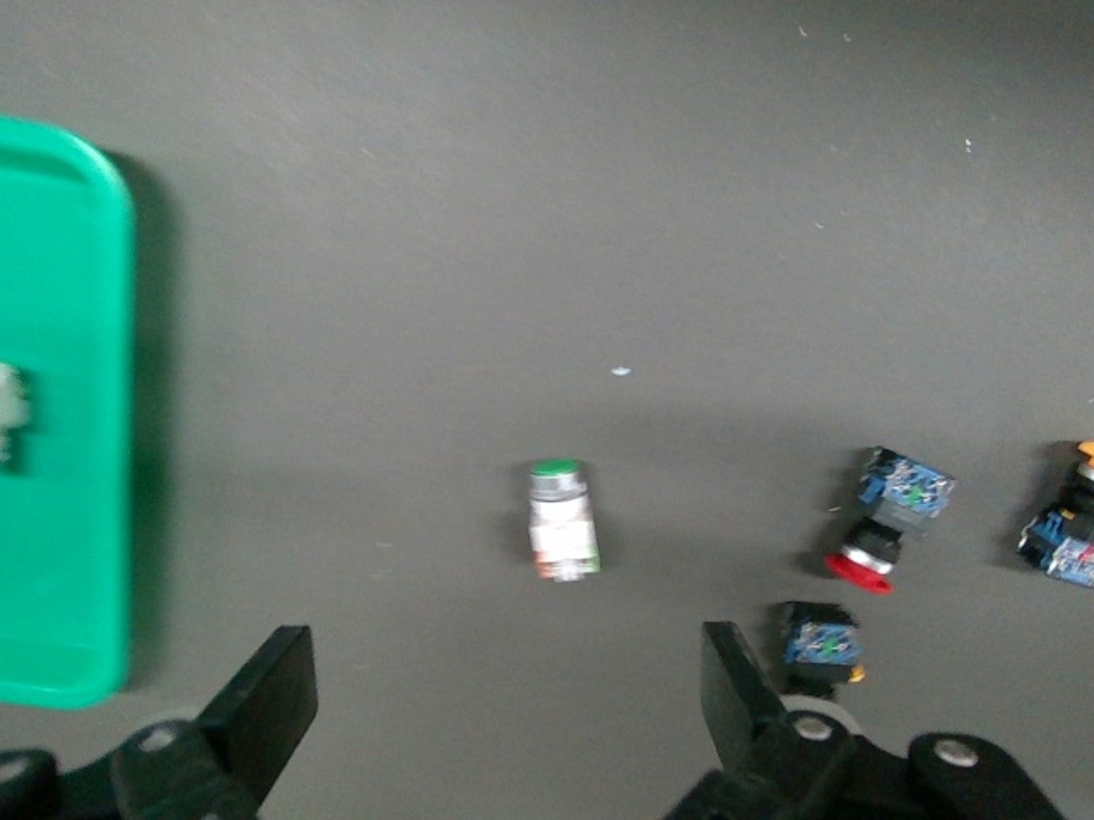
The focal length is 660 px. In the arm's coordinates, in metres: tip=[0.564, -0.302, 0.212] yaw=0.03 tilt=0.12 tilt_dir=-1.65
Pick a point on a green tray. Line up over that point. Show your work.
Green tray: at (65, 212)
Spot straight below the gripper: (539, 445)
Error right in the image ≈ -0.251 m
Error up in the image ≈ 0.135 m
Image right, in the arm's axes = (cos(yaw), sin(yaw)) = (cos(0.03), sin(0.03)) = (1.000, 0.030)
Image up, in the arm's axes = (-sin(yaw), cos(yaw)) = (-0.030, 1.000)
Move = error right * image right + error up * image up = -0.251 * (1.000, 0.030) + 0.135 * (-0.030, 1.000) = (-0.255, 0.127) m
New position = tip + move = (0.564, -0.302) + (-0.255, 0.127) = (0.309, -0.175) m
Length of the move = sqrt((-0.255)^2 + 0.127^2) = 0.285 m
Already lined up (within 0.02 m)? 0.285 >= 0.02, so no
